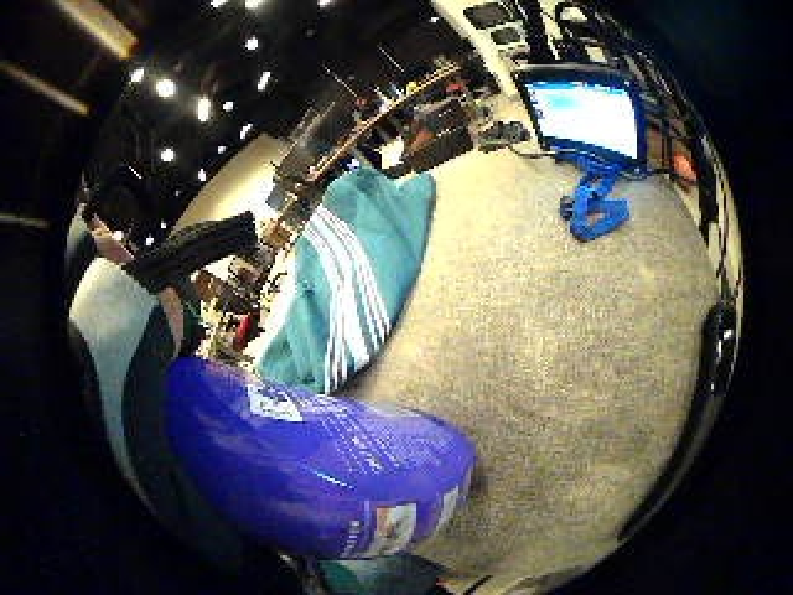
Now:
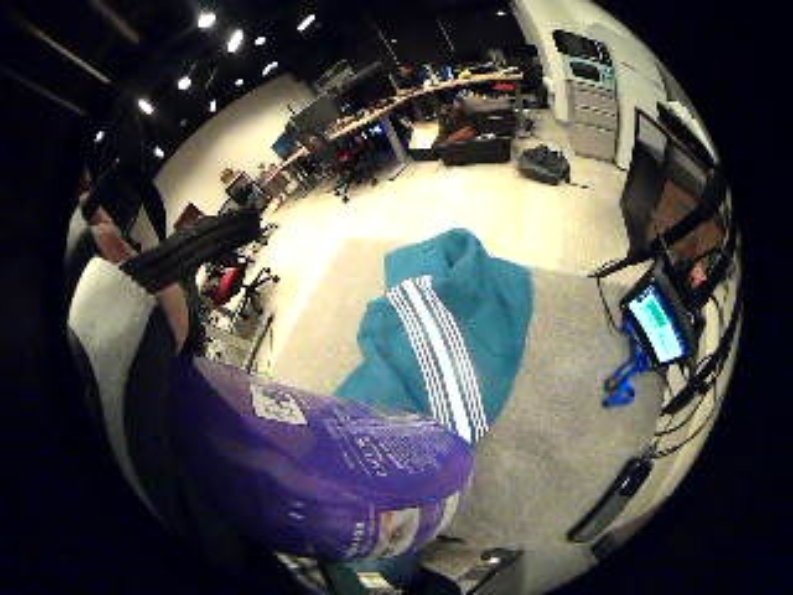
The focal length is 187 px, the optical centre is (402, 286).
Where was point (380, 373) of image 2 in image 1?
[299, 300]
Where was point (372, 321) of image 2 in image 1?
[299, 264]
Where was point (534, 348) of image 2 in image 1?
[445, 229]
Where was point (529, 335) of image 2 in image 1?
[438, 222]
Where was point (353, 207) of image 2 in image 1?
hidden
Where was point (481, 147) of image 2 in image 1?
[443, 145]
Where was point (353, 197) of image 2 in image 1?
hidden
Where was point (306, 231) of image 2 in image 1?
hidden
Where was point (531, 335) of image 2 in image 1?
[441, 221]
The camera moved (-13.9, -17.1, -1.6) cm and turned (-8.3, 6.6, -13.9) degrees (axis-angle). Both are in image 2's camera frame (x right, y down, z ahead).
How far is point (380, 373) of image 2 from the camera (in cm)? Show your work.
Same point in image 1: (299, 300)
Lens distortion: too large to triangulate
Depth by eye ≈ 23.8 cm
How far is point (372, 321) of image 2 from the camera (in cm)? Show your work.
Same point in image 1: (299, 264)
Lens distortion: too large to triangulate
Depth by eye ≈ 27.3 cm
